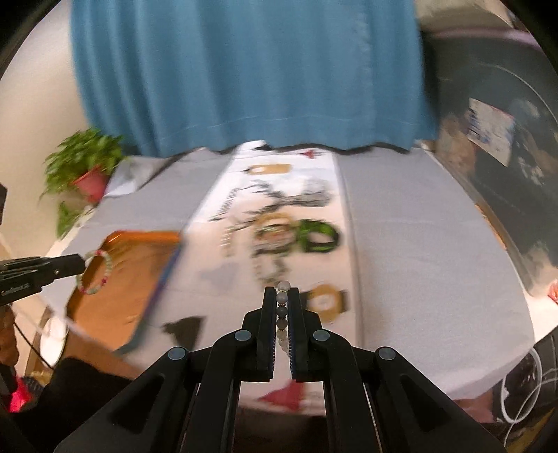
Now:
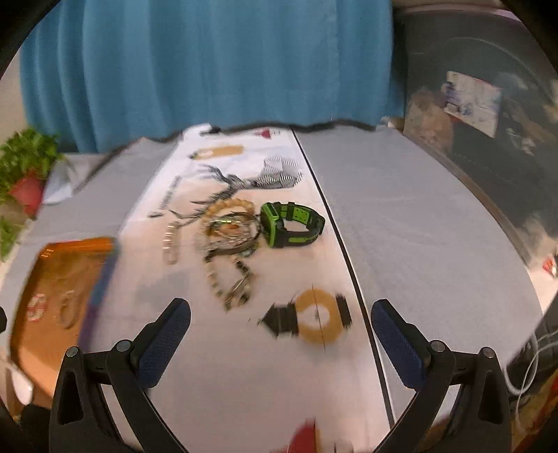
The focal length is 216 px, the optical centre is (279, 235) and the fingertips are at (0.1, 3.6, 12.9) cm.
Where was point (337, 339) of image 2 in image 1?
[335, 319]
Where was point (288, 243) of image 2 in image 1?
[314, 250]
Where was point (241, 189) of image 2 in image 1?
[284, 204]
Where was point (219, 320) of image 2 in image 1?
[258, 297]
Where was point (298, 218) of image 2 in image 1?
[324, 232]
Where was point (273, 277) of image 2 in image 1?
[300, 272]
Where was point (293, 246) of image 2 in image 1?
[317, 252]
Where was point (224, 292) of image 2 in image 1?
[265, 279]
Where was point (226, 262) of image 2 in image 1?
[268, 259]
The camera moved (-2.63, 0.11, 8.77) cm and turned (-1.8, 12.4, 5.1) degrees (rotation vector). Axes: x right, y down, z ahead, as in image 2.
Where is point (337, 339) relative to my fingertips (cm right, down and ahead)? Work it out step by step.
In image 1: (335, 319)
Lens distortion: noticeable, but triangulation still works here
With the camera's turn undone = (335, 319) rotated by (1.8, -12.4, -5.1) degrees = (293, 306)
Disparity in x = 293 - 337 = -44 px
Pixels from centre = 293 - 279 = 14 px
Depth = (focal length · move right - pixels from centre · move ahead) / disparity = (216 · (-2.63) - 14 · 8.77) / (-44) = (-568.08 - 122.78) / (-44) = -690.86 / (-44) = 15.7 cm
Right of the camera ≈ 4.7 cm
Down from the camera ≈ 8.5 cm
From the fingertips = (right, down, depth) - fingertips = (4.7, 8.5, 15.7) - (0.1, 3.6, 12.9) = (4.6, 4.9, 2.8) cm
Would closing now pinch that exact spot? no
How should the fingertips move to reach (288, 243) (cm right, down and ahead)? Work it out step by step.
In image 1: (314, 250)
Lens distortion: small
With the camera's turn undone = (314, 250) rotated by (1.8, -12.4, -5.1) degrees = (268, 242)
Disparity in x = 268 - 288 = -20 px
Pixels from centre = 268 - 279 = -11 px
Depth = (focal length · move right - pixels from centre · move ahead) / disparity = (216 · (-2.63) - (-11) · 8.77) / (-20) = (-568.08 - (-96.47)) / (-20) = -471.61 / (-20) = 23.6 cm
Right of the camera = (x - centre x) · depth / focal length = (288 - 279) · 23.6 / 216 = 1.0 cm
Down from the camera = (y - centre y) · depth / focal length = (243 - 235) · 23.6 / 216 = 0.9 cm
From the fingertips = (right, down, depth) - fingertips = (1.0, 0.9, 23.6) - (0.1, 3.6, 12.9) = (0.9, -2.7, 10.7) cm
Would closing now pinch that exact spot? no
